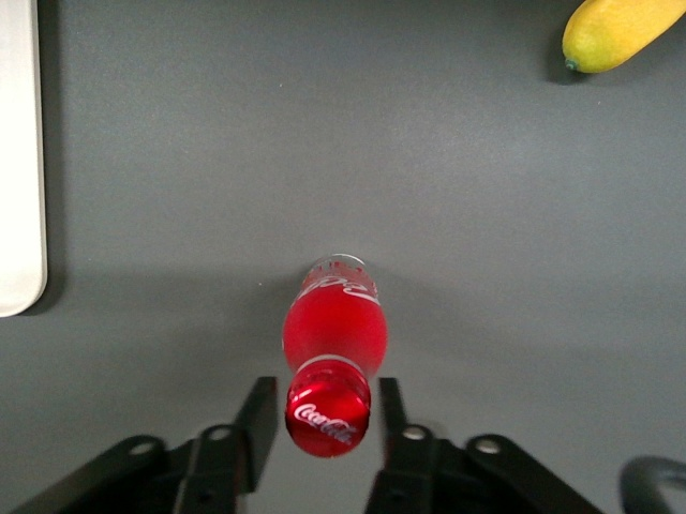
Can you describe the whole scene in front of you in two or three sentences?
A small red Coca-Cola bottle stands on a plain grey surface, between the two black fingers of my gripper. A yellow, oval fruit-like object is partly in view at the top right. The rounded end of a flat white object shows at the left edge.

From the spot at <76, 452>, how far is the coke bottle @ <332, 345>?
~290 mm

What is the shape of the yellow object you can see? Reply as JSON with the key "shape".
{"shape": "oval"}

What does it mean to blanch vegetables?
Boiling them briefly, then cooling them quickly in ice water.

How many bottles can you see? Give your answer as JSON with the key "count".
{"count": 1}

